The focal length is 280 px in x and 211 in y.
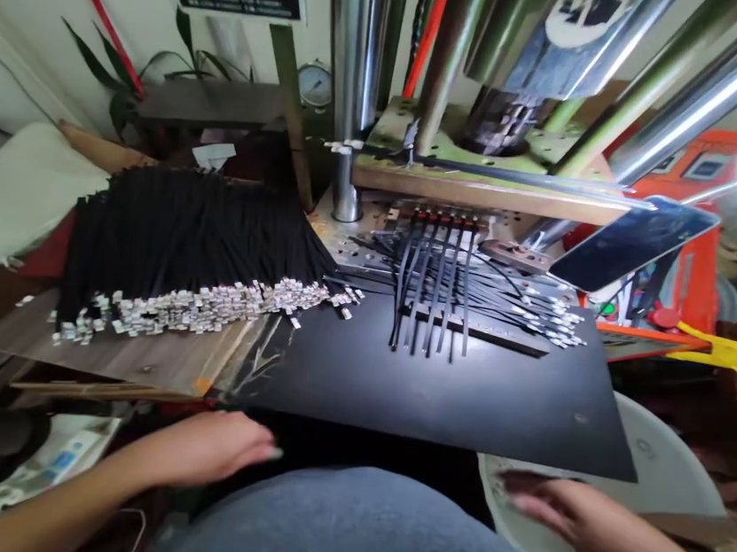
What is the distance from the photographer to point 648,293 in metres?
0.491

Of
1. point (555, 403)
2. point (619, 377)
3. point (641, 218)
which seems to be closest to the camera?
point (555, 403)

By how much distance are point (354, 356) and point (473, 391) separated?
14.6cm

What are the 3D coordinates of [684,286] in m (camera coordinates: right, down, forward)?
(0.547, 0.026, 0.497)

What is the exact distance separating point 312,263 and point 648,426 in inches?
34.49

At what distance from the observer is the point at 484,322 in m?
0.360

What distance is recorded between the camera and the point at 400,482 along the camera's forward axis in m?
0.259

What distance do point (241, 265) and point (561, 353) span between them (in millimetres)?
428

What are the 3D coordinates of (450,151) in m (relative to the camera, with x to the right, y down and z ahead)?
(0.086, -0.175, 0.307)

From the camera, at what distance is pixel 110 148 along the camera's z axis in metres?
0.655

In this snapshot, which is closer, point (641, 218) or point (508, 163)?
point (508, 163)

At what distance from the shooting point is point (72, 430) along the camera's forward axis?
1.963 feet

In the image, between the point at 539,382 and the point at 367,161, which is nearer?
the point at 367,161

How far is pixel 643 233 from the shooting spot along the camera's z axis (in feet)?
1.192

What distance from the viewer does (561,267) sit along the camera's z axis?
43.5 centimetres

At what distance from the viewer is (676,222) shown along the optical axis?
13.72 inches

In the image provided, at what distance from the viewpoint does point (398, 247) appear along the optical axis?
433 mm

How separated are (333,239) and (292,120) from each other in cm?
20.3

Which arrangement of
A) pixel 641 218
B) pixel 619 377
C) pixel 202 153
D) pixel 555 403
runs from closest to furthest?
pixel 555 403 → pixel 641 218 → pixel 202 153 → pixel 619 377

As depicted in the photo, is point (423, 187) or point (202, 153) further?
point (202, 153)

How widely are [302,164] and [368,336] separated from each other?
0.339m

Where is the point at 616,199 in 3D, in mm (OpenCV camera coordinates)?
(229, -93, 270)

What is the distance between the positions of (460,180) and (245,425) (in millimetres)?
377
